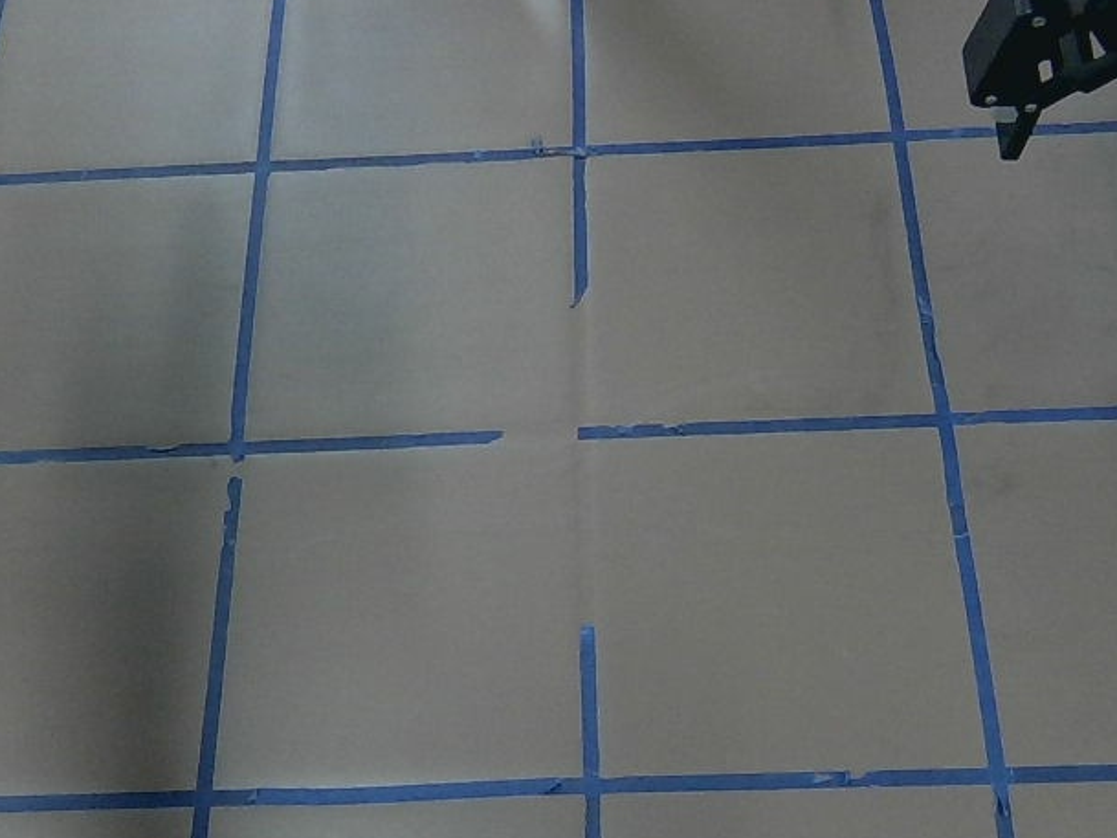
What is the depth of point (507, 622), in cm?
83.0
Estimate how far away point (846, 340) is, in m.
0.904
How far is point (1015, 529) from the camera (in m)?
0.837
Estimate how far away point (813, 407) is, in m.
0.883
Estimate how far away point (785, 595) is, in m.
0.829
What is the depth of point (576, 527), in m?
0.860
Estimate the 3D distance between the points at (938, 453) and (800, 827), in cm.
26.8
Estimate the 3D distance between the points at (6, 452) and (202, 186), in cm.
25.1
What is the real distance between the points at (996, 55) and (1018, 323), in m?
0.434
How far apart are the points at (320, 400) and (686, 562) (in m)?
0.282
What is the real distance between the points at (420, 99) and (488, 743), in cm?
50.8
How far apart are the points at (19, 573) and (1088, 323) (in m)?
0.757
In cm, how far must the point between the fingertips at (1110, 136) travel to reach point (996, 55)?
10.4
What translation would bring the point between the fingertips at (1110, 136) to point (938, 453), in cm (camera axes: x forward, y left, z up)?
29.2, -1.0, -14.2
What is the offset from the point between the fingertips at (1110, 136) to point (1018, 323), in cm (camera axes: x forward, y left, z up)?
33.1, -7.8, -5.0
